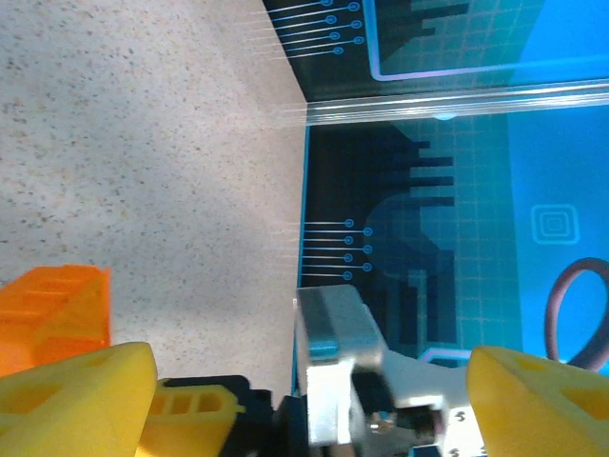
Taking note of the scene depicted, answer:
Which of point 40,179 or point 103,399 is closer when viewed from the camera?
point 103,399

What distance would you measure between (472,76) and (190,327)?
27.01 inches

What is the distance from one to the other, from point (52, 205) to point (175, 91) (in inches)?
6.37

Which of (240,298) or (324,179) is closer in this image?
(240,298)

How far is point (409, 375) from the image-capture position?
0.110 meters

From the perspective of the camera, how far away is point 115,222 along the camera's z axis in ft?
0.841

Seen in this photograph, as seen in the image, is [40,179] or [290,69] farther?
[290,69]

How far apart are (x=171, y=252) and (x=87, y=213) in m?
0.095

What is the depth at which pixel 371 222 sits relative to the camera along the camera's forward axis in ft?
2.513

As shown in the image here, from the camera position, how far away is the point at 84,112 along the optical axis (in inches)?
9.05

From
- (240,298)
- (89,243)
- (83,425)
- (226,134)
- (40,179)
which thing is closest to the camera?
(83,425)

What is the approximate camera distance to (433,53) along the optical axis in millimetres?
661

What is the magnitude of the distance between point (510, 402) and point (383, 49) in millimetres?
694

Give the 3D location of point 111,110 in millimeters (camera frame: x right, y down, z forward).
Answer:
(-132, -80, 253)

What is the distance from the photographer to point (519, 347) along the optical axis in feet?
2.133

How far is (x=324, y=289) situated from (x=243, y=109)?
1.255ft

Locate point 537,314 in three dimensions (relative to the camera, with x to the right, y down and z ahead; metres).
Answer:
(0.416, 0.155, 0.656)

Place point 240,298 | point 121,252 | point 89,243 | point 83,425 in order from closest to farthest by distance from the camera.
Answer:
point 83,425 → point 89,243 → point 121,252 → point 240,298

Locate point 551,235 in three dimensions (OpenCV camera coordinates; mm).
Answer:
(458, 14, 680)

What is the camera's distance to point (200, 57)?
14.40 inches

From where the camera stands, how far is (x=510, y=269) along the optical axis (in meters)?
0.684

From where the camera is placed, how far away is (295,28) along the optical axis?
0.618 m
